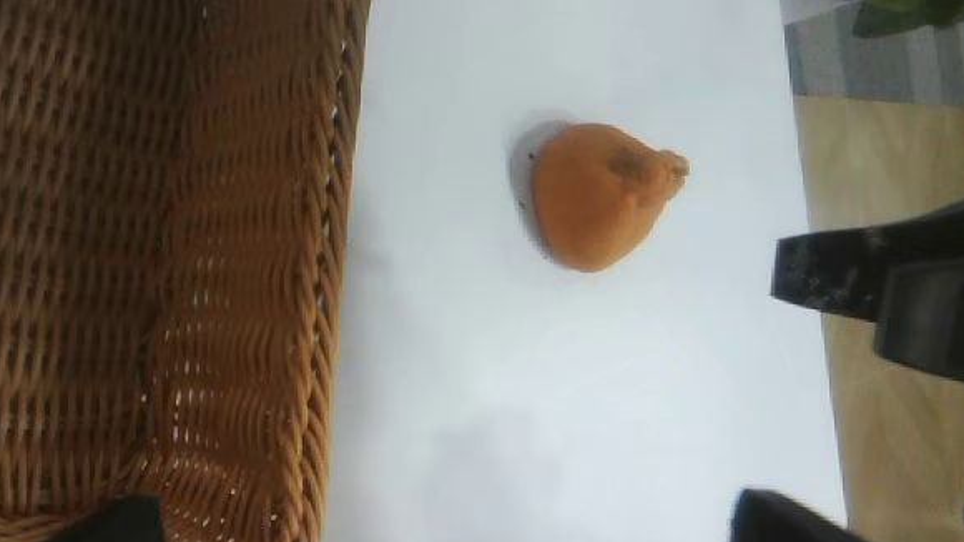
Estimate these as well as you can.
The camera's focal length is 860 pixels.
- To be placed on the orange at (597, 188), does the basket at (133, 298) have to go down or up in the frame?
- Up.
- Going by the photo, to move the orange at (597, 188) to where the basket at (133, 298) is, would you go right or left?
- Left.
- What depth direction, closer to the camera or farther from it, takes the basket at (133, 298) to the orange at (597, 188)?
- Farther.
